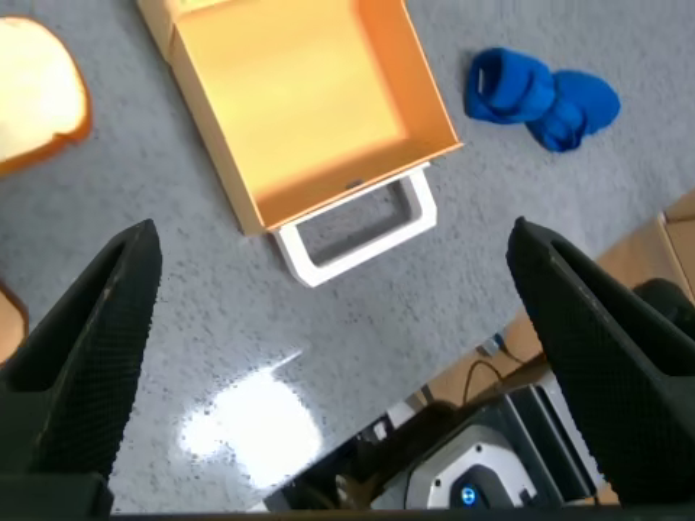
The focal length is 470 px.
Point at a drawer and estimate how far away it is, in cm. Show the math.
Position in the image: (307, 102)
Edge pixels: (209, 151), (423, 53)
Size in pixels = sqrt((423 - 209)**2 + (151 - 53)**2) = 235 px
Real size ~ 20.1 cm
Distance from the camera = focal length * real size / size in pixels = 470 * 20.1 / 235 = 40.2 cm
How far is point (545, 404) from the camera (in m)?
0.520
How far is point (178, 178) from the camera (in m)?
0.377
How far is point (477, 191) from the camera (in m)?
0.480
